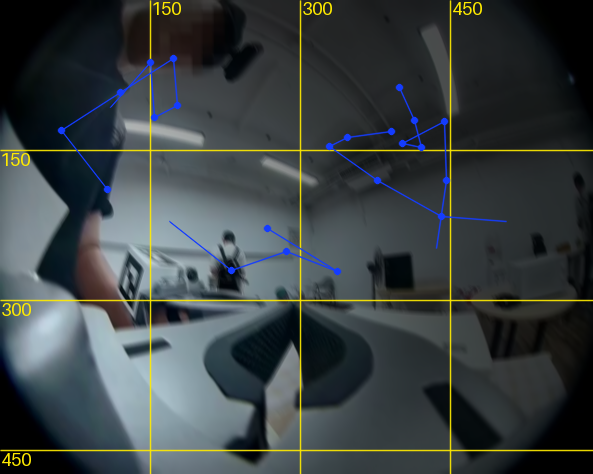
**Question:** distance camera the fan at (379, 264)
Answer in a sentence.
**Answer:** Its depth is about 236 cm.

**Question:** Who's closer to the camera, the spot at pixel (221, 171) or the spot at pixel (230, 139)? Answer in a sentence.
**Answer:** That would be the spot at pixel (230, 139).

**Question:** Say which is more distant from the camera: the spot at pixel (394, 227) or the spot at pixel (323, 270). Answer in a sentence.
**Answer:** The spot at pixel (323, 270) sits farther back.

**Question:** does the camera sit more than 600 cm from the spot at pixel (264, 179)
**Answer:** no

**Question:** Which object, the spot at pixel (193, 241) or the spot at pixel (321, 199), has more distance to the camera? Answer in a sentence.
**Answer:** The spot at pixel (321, 199) is further away.

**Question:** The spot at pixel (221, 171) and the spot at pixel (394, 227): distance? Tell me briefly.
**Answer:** Looks like 385 cm.

